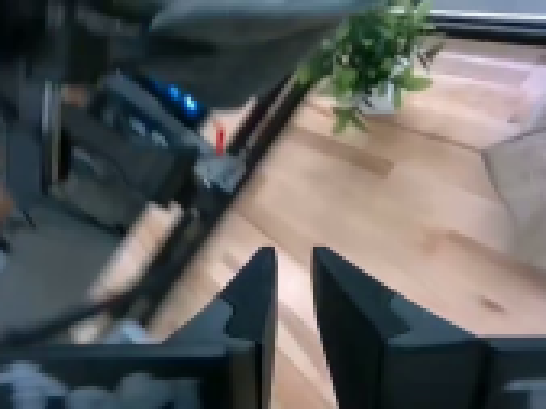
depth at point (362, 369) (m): 0.070
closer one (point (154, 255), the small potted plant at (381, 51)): small potted plant at (381, 51)
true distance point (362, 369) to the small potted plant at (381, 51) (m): 0.399
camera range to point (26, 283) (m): 1.590
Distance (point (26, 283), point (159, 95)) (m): 1.145
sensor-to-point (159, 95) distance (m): 2.037
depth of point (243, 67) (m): 0.205
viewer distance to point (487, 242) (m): 0.365
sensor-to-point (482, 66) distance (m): 0.441
